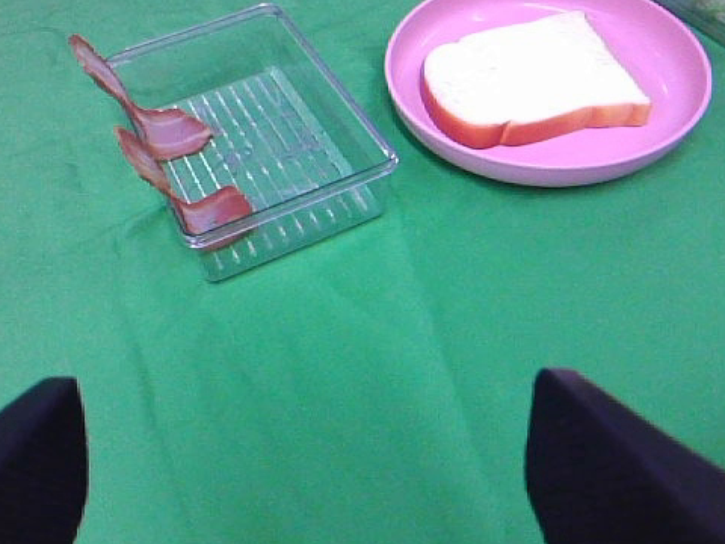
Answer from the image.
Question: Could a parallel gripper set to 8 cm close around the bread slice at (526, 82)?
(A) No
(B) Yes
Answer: (A)

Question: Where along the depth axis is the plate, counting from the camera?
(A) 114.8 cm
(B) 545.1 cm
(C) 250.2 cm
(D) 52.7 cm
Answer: (D)

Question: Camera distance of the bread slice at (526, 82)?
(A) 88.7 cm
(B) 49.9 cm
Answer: (B)

